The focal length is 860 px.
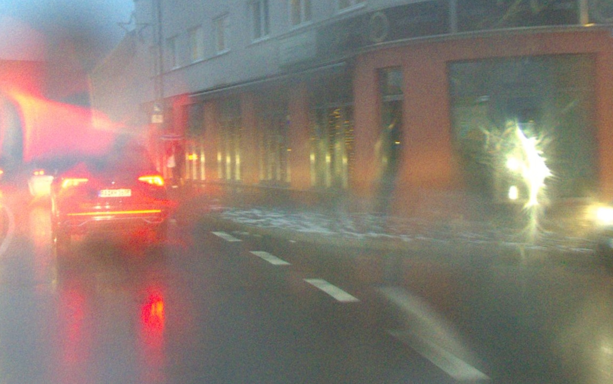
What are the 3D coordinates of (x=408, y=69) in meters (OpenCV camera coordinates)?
(2.27, -2.60, 19.25)

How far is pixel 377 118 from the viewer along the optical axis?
20315 mm

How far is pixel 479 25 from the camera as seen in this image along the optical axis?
59.5 feet

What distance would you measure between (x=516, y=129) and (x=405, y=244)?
18.3 feet

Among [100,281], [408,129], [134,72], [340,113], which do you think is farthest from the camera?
[134,72]

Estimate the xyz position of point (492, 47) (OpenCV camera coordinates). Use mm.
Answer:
(3901, -2897, 18206)

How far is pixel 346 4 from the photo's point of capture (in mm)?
22007

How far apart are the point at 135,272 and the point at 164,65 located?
24690mm

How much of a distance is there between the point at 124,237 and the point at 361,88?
9423 millimetres

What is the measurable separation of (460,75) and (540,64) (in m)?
1.95

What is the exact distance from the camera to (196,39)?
33.4 m

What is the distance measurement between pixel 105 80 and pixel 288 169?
86.1 feet

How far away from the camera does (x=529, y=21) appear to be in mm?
17800

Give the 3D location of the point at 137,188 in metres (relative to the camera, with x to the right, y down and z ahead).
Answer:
(-2.60, -0.05, 13.13)

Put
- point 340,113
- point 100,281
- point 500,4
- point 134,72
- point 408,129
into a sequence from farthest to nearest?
point 134,72
point 340,113
point 408,129
point 500,4
point 100,281

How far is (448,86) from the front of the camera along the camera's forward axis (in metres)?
18.7

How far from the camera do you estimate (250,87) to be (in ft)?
90.3

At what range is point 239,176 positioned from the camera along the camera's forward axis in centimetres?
2950

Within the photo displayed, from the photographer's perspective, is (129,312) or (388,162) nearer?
(129,312)

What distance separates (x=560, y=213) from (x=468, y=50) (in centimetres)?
371

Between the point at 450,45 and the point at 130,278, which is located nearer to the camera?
the point at 130,278

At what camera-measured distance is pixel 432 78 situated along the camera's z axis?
1883 cm
